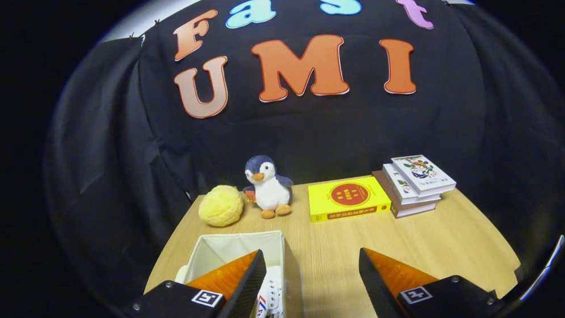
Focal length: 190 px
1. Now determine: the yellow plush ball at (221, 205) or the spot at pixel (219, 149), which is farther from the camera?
The more distant is the spot at pixel (219, 149).
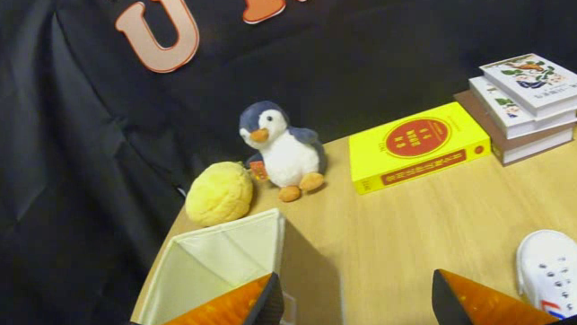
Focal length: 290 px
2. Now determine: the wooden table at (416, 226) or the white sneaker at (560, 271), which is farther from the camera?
The more distant is the wooden table.
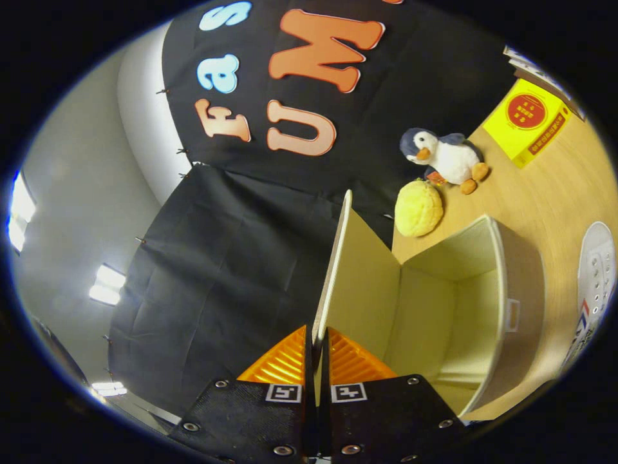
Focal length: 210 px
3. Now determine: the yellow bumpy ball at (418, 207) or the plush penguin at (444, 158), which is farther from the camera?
The more distant is the yellow bumpy ball.
